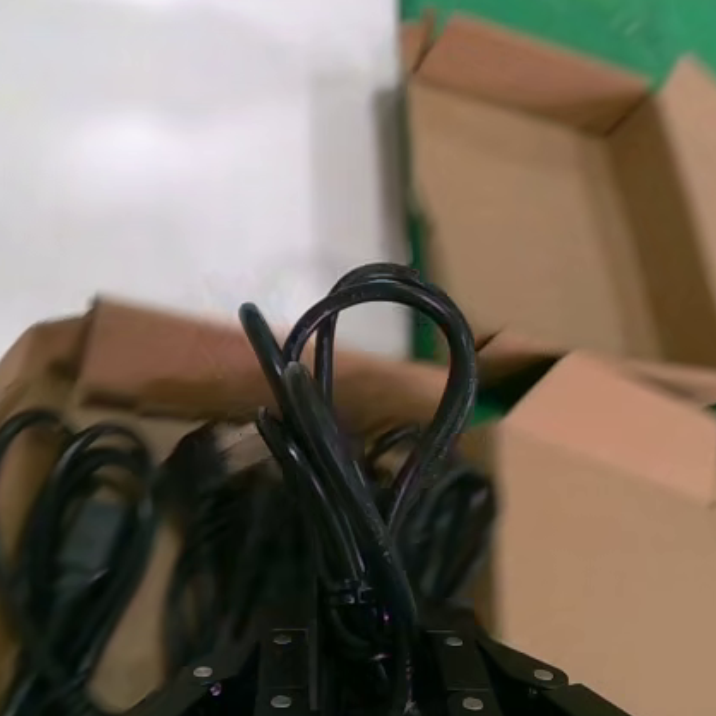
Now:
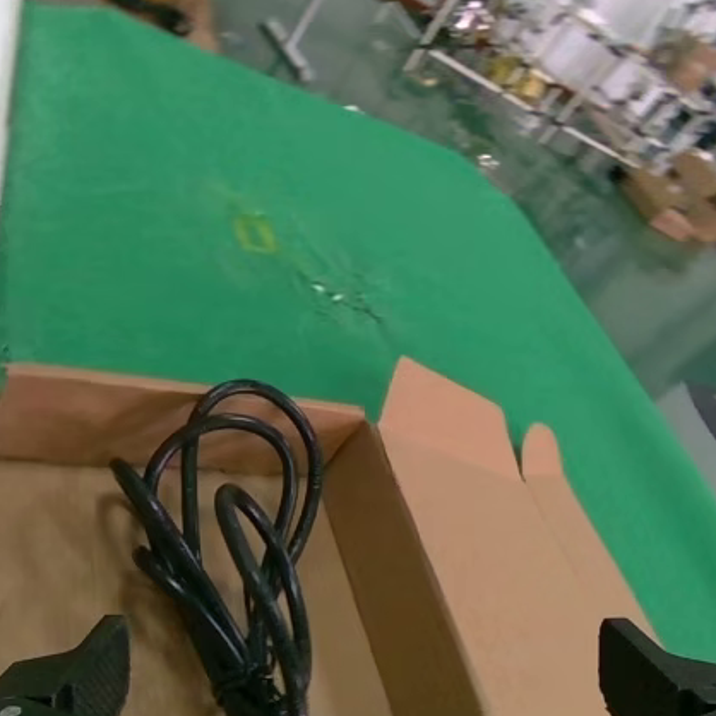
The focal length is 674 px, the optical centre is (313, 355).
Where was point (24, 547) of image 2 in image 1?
[439, 128]
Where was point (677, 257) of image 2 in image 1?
out of view
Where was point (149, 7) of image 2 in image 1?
out of view
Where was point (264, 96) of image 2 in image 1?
out of view
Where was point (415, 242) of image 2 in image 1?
out of view
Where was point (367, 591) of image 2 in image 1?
[632, 202]
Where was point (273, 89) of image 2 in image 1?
out of view
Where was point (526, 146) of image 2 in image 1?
out of view
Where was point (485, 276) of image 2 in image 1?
out of view
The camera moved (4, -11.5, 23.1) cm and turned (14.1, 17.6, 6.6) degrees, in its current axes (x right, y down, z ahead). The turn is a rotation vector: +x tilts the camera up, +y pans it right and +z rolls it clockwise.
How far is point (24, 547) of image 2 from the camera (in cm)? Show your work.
Same point in image 1: (439, 128)
Lens distortion: small
With the camera's turn undone = (439, 128) rotated by (-14.1, -17.6, -6.6) degrees = (212, 303)
Disparity in y = 303 - 547 = -244 px
Pixels from centre = 303 - 355 = -52 px
Depth = (focal length * move down - pixels from centre * move ahead) / disparity = (674 * (-11.5) - (-52) * 23.1) / (-244) = (-7751 - (-1201.2)) / (-244) = -6549.8 / (-244) = 26.8 cm
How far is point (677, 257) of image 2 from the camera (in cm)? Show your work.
Same point in image 1: out of view, so can't triangulate
Estimated depth ≈ 416.6 cm
